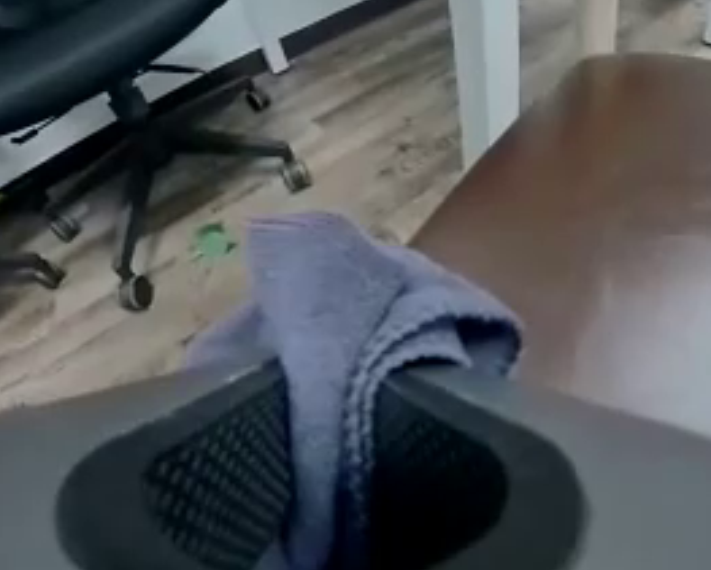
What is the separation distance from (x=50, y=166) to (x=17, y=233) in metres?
0.23

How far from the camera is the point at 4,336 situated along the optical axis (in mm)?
763

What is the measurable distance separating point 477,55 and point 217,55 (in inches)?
38.80

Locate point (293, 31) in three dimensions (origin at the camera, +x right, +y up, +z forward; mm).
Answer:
(-197, 786, 1102)

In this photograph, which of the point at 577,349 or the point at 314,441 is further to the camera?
the point at 577,349

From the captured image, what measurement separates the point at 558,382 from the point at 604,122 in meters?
0.13

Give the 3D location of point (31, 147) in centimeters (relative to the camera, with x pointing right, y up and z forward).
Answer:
(-94.9, 34.3, 95.0)

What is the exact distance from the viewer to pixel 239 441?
8.2cm

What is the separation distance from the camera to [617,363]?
0.12 meters

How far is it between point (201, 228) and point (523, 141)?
75.4 centimetres

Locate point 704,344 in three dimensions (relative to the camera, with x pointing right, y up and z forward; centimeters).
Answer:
(10.9, -2.5, 11.3)

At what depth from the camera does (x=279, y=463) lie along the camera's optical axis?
0.329 ft

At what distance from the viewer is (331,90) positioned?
1.01 meters

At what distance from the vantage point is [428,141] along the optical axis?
81.5 cm

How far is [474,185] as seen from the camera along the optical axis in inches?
6.91

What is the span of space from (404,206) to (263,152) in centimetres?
30.7

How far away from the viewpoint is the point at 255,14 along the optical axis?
39.56 inches

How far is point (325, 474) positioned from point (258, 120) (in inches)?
41.19

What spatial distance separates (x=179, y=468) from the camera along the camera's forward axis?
66 mm

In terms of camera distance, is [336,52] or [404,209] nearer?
[404,209]

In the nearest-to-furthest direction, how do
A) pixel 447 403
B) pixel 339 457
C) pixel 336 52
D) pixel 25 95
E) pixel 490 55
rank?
pixel 447 403 → pixel 339 457 → pixel 490 55 → pixel 25 95 → pixel 336 52

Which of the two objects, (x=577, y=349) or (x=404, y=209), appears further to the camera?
(x=404, y=209)

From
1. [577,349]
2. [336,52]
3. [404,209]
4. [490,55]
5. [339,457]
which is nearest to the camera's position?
[339,457]
